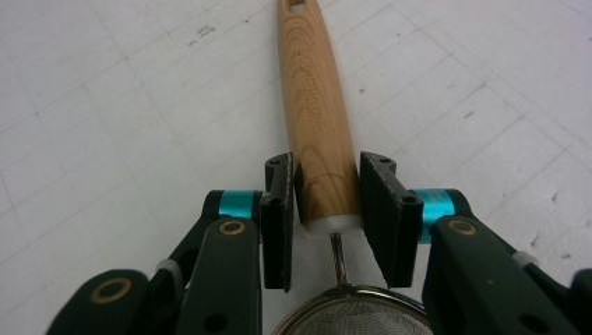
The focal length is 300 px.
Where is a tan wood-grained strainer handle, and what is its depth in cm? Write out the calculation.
Pixel: (317, 117)
Edges: (285, 113), (343, 104)
Size in pixels = sqrt((343 - 285)^2 + (113 - 104)^2) = 59 px
Physical size ≈ 1.9 cm
Distance = focal length * physical size / size in pixels = 300 * 1.9 / 59 = 9.7 cm
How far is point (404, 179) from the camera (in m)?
0.12
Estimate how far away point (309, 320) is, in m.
0.09
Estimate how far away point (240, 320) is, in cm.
4.4
